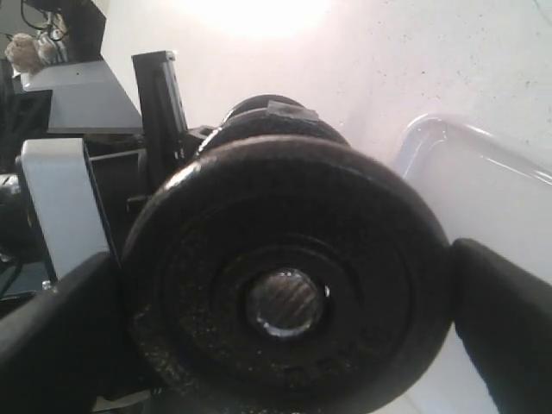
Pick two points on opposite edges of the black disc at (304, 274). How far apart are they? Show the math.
True span ≈ 7.5 cm
Endpoints: (126, 274), (448, 274)
Span in pixels = 448 − 126 = 322 px
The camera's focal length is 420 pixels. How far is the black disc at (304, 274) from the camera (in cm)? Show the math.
Depth = focal length × true span / span in pixels = 420 × 7.5 / 322 = 9.8 cm
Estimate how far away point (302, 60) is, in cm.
40.4
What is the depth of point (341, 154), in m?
0.095
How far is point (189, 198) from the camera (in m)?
0.095
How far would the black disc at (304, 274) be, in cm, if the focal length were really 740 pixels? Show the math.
Depth = focal length × true span / span in pixels = 740 × 7.5 / 322 = 17.2 cm
